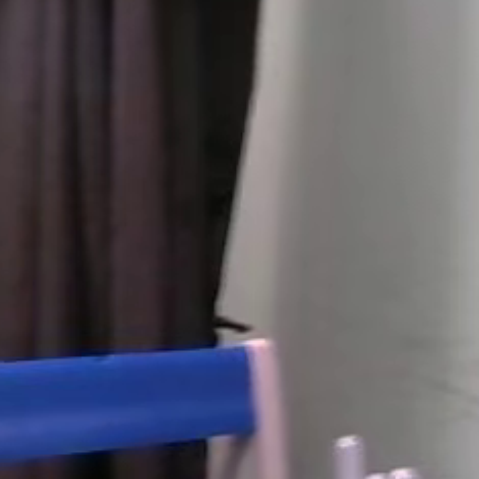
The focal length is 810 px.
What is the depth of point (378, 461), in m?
1.125
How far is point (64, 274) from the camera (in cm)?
108.4
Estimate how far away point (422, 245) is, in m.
1.024
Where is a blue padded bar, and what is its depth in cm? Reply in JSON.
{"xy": [45, 408], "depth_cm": 58.5}
